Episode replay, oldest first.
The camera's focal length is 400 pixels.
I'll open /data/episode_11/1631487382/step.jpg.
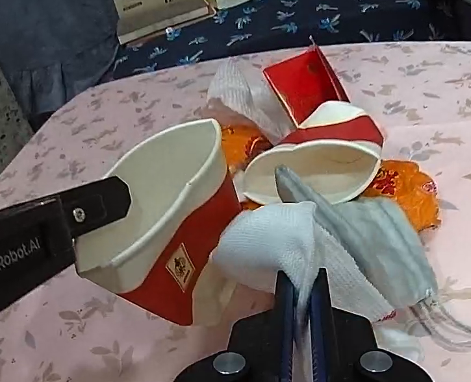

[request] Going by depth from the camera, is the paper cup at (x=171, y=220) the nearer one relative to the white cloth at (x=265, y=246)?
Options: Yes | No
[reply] No
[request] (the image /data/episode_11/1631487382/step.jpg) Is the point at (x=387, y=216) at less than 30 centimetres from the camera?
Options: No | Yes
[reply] Yes
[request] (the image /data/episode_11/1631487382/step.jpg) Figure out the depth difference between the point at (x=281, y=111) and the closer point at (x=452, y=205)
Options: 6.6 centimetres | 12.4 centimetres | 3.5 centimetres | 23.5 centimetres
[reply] 6.6 centimetres
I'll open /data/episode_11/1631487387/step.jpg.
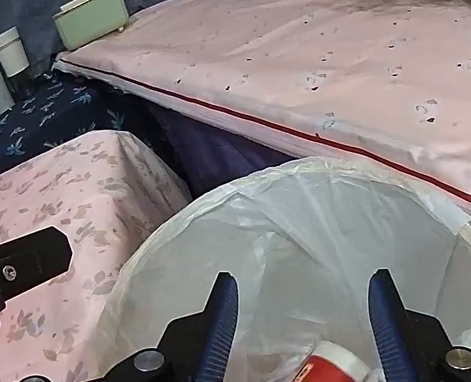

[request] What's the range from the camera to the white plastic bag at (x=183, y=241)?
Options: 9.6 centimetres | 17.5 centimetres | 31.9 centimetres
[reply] 31.9 centimetres
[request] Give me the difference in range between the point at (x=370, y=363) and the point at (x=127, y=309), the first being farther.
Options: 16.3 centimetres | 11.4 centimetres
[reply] 11.4 centimetres
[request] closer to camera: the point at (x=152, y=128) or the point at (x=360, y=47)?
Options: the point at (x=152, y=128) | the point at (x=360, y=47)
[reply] the point at (x=360, y=47)
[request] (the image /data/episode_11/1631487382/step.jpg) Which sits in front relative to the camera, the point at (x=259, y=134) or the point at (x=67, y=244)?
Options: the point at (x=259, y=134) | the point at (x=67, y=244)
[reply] the point at (x=67, y=244)
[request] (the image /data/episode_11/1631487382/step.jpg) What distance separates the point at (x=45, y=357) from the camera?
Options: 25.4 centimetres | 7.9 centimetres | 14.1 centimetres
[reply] 25.4 centimetres
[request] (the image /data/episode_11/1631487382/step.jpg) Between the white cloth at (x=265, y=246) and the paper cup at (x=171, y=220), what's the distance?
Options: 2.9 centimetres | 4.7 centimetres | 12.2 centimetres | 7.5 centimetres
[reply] 4.7 centimetres
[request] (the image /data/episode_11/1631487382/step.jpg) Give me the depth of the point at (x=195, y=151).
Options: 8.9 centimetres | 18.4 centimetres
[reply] 18.4 centimetres
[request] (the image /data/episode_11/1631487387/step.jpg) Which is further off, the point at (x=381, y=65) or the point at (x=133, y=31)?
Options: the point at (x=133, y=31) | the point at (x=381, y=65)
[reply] the point at (x=133, y=31)
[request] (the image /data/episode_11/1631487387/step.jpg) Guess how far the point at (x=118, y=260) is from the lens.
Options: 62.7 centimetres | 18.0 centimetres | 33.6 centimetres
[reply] 33.6 centimetres
